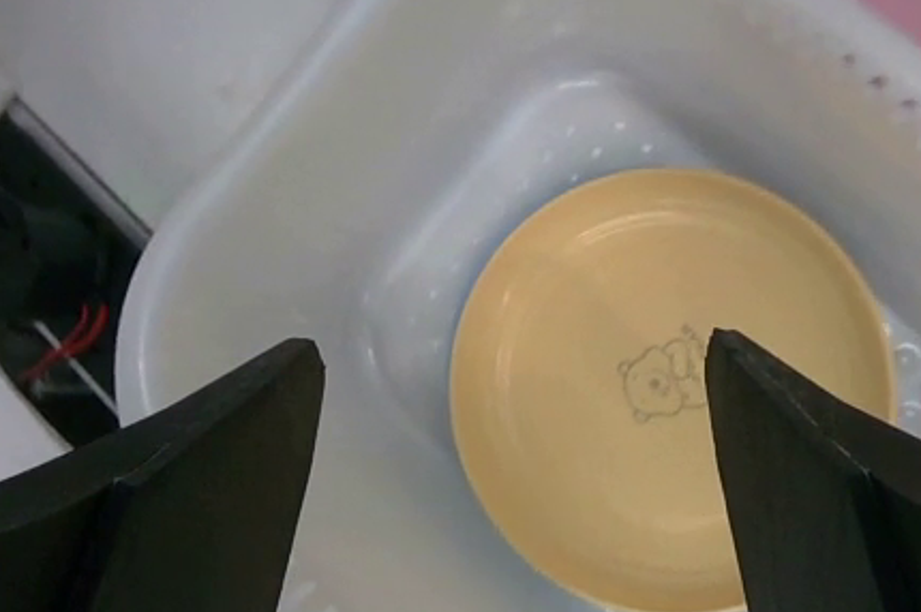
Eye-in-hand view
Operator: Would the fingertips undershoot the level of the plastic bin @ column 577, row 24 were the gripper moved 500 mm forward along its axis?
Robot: nope
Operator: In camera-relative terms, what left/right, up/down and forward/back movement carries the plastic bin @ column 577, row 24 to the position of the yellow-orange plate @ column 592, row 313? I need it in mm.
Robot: 9 to the right, 129 down and 35 forward
